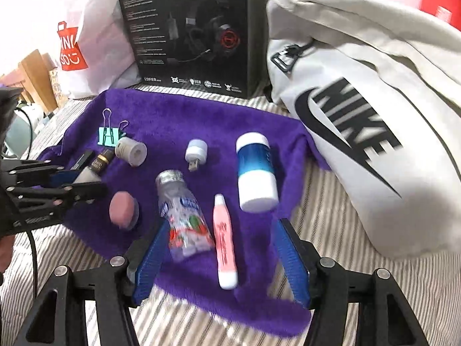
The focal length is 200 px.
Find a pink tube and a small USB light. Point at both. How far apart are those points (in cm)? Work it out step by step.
Pink tube: at (225, 242), depth ≈ 17.0 cm
Small USB light: at (195, 152), depth ≈ 21.8 cm
Offset across the image ≈ 8.7 cm
Depth offset = 21.8 − 17.0 = 4.8 cm
Distance = √(offset across the image² + depth offset²) = √(8.7² + 4.8²) = 9.9 cm
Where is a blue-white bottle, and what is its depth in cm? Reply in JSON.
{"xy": [257, 172], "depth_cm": 18.1}
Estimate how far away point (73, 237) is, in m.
0.192
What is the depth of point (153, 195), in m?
0.214
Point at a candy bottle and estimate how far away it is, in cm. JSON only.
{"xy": [185, 219], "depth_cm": 16.0}
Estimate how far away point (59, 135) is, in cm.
30.7
